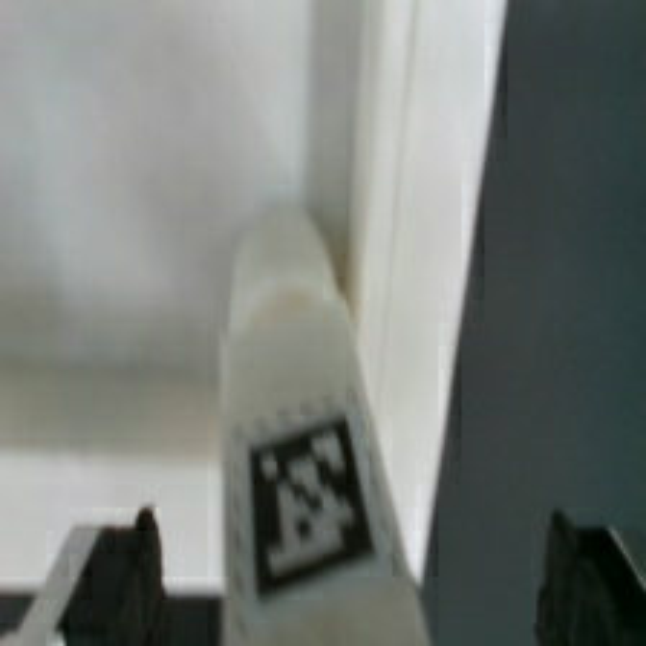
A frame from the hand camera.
the spot at column 468, row 480 distance from the tagged leg at column 298, row 405: 107 mm
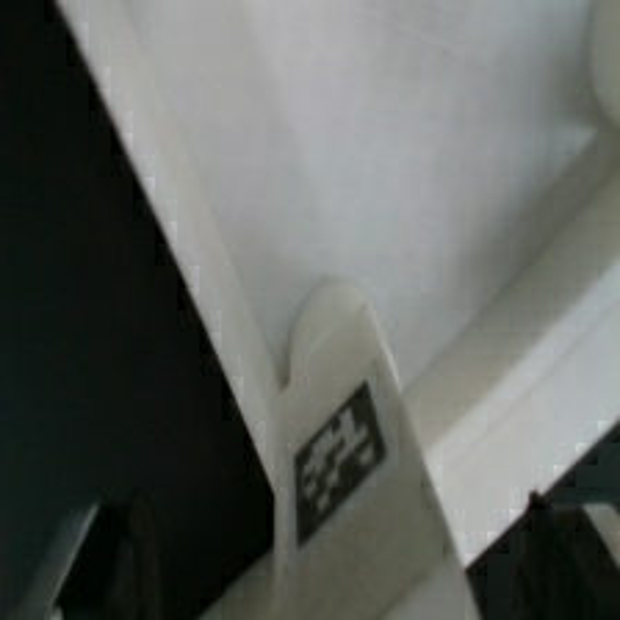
the spot at column 552, row 211 distance from the tagged leg at column 352, row 458: 102 mm
